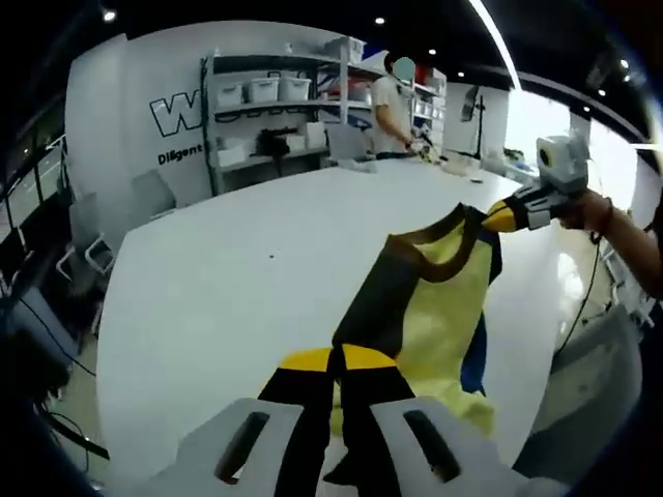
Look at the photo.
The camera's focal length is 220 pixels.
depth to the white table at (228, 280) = 41.0 cm
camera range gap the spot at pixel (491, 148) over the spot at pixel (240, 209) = 194.1 cm
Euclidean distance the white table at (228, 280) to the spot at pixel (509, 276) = 62.7 cm
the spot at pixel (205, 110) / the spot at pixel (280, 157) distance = 107.4 cm
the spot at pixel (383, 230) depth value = 57.8 cm
